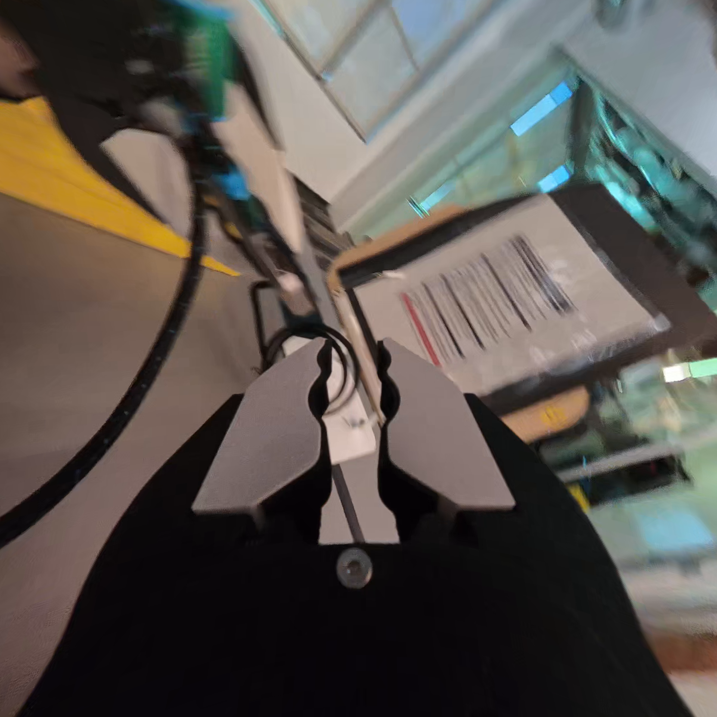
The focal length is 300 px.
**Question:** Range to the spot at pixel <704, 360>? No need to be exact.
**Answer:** 351 cm.

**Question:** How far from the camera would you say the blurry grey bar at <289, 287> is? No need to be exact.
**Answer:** 17 cm.

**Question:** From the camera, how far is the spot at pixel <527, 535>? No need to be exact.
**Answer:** 6 cm.

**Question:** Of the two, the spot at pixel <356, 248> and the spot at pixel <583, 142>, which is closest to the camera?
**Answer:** The spot at pixel <356, 248>.

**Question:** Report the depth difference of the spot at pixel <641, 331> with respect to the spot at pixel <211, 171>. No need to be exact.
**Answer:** 21 cm.

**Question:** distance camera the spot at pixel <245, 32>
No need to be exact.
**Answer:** 207 cm.

